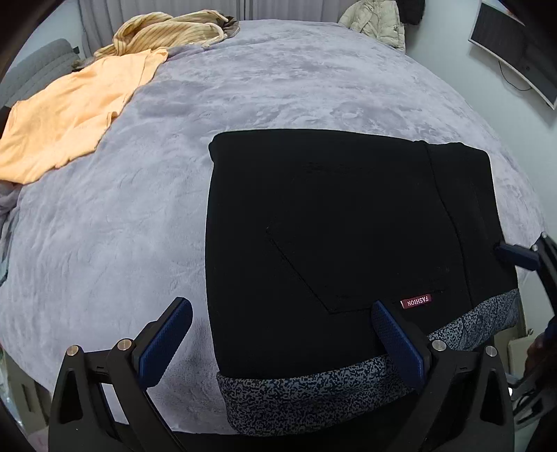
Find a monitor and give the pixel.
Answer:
(515, 45)

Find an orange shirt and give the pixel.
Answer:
(70, 114)

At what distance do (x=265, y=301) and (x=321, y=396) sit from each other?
2.24 inches

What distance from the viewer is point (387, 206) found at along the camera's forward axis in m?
0.127

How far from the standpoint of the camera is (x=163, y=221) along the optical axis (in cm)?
16.8

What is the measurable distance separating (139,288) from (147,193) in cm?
9.9

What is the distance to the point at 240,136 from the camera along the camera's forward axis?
15.4cm

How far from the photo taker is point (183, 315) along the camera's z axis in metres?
0.097

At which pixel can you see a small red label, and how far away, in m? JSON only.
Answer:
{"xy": [416, 301], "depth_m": 0.104}

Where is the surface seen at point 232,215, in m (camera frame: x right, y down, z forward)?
(-0.028, -0.013, 0.123)

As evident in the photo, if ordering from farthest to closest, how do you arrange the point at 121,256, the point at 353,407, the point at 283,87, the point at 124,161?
the point at 283,87
the point at 124,161
the point at 121,256
the point at 353,407

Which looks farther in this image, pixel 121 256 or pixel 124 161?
pixel 124 161

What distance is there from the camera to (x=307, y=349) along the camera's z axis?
0.304 ft

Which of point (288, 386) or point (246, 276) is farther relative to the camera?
point (246, 276)

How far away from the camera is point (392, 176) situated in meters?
0.137

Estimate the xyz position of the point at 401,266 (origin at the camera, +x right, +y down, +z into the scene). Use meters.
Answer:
(0.072, 0.017, 0.112)

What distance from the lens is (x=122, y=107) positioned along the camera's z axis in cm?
28.4

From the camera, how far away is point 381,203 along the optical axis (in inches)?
5.03

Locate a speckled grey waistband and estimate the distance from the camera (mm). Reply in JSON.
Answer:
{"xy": [313, 393], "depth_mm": 83}

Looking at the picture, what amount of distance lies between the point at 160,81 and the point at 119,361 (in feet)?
1.588

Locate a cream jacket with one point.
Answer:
(375, 17)

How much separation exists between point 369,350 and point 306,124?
9.62 inches

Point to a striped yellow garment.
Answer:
(167, 31)
